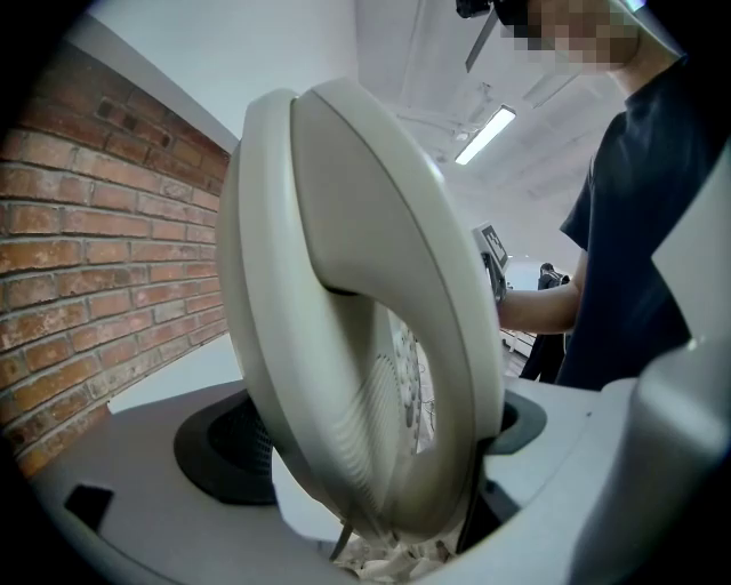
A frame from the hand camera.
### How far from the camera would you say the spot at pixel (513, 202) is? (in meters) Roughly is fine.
2.82 m.

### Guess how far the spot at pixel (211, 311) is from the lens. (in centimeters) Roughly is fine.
52 cm.

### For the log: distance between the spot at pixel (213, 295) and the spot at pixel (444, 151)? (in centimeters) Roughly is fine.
319 cm.

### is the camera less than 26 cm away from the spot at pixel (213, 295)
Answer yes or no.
No.

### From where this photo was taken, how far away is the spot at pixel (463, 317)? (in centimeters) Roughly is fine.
5 cm.

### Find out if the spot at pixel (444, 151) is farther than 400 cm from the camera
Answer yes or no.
No.

